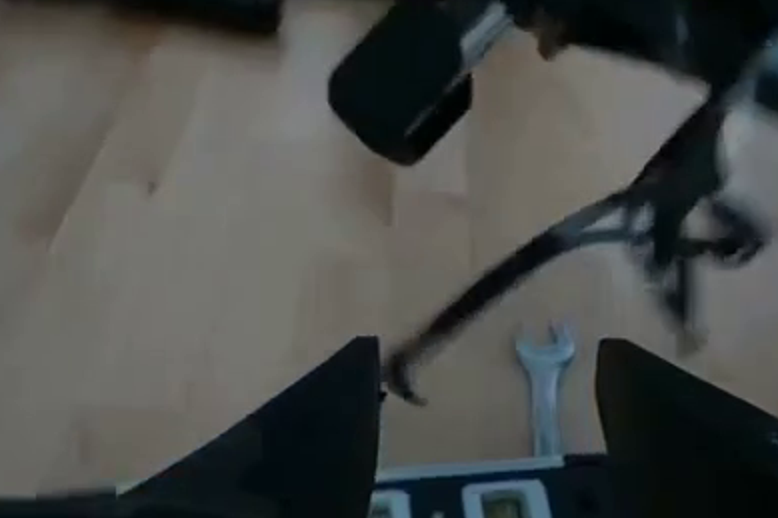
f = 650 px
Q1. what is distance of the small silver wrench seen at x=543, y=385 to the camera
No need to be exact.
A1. 30 centimetres

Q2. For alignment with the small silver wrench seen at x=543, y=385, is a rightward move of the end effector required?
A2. yes

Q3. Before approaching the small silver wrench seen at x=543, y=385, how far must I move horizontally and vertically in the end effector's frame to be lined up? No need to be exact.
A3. right: 4 centimetres; down: 11 centimetres

